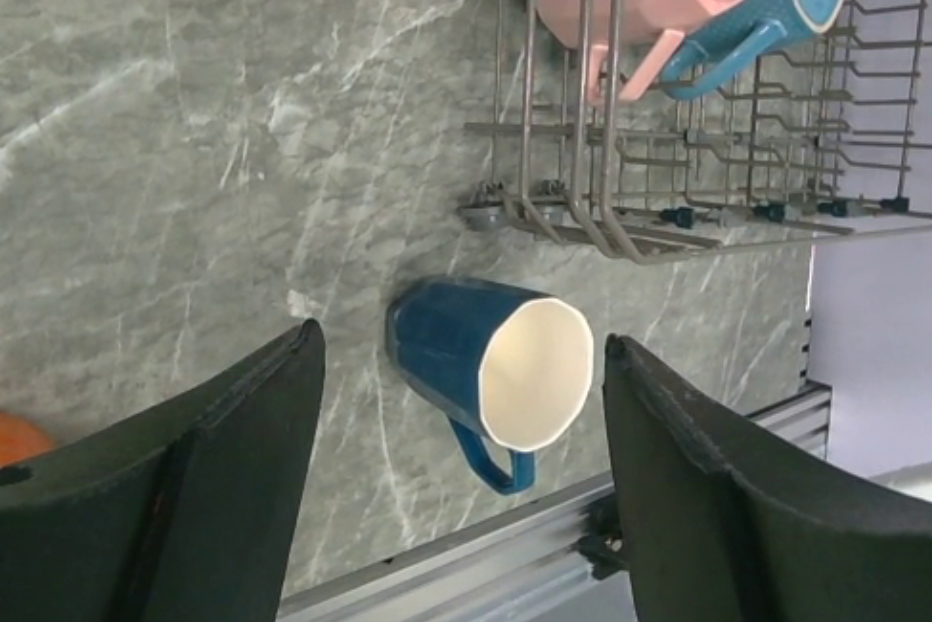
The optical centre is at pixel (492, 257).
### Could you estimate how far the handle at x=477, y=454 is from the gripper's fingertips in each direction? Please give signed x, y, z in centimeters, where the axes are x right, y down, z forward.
(-0.3, 9.9, 29.4)

